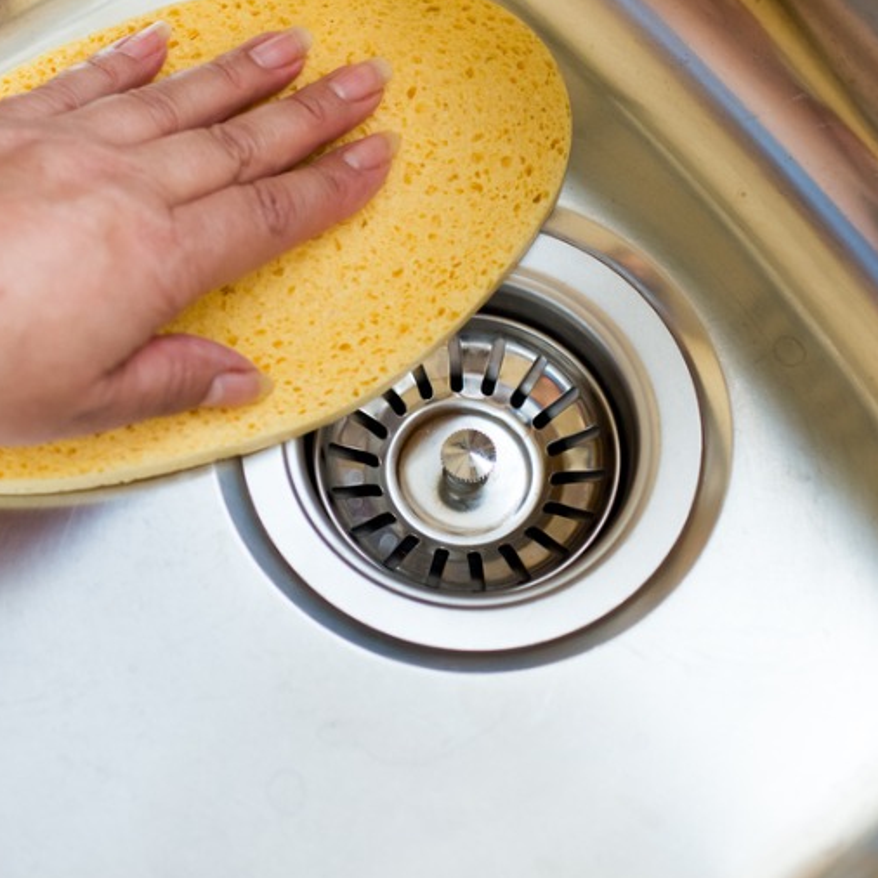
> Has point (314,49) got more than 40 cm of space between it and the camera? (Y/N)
Y
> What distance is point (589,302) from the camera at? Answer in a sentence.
It's 57.1 cm away.
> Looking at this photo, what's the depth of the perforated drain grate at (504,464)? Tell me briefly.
About 58.0 cm.
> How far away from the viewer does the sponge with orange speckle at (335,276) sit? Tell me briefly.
Close to 57.2 cm.
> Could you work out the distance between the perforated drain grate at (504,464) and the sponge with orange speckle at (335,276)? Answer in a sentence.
My estimate is 6.2 cm.
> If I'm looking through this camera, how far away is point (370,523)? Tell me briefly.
Approximately 57.2 cm.
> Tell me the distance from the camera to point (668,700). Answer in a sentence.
The camera is 53.7 cm from point (668,700).
